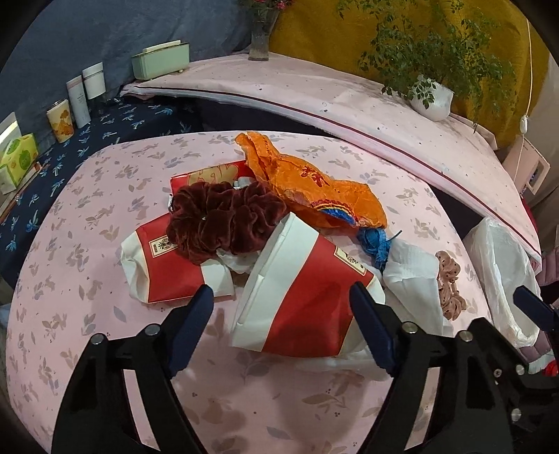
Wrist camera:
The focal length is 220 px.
How much distance separates the camera from pixel (x=232, y=232)?
about 13 centimeters
Which one is deeper in the image, pixel (x=372, y=60) or the pink tablecloth at (x=105, y=196)?
pixel (x=372, y=60)
